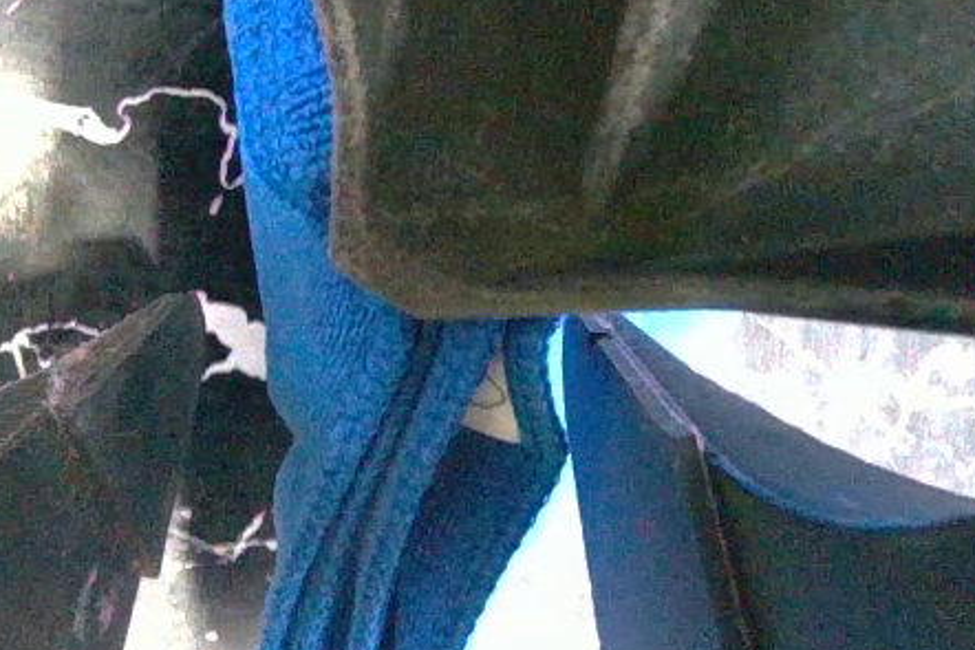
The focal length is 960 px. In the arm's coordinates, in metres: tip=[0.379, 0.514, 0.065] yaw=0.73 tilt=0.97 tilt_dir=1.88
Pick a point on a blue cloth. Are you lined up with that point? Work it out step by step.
Blue cloth: at (362, 525)
Going straight down, the gripper lands at: (275, 282)
Gap right in the picture ~ -0.017 m (measured in the arm's xy plane; from this camera angle, the point appears right of the landing spot)
Gap up in the picture ~ -0.022 m
Picture right, in the arm's axes = (cos(yaw), sin(yaw)) = (cos(0.73), sin(0.73)) = (0.745, 0.667)
Picture up, in the arm's axes = (-sin(yaw), cos(yaw)) = (-0.667, 0.745)
Move = gap right * picture right + gap up * picture up = -0.017 * (0.745, 0.667) + (-0.022) * (-0.667, 0.745) = (0.002, -0.028) m
New position = tip + move = (0.379, 0.514) + (0.002, -0.028) = (0.381, 0.486) m
Distance to move = sqrt(0.002**2 + (-0.028)**2) = 0.028 m
Lined up (within 0.02 m)? 0.028 >= 0.02, so no
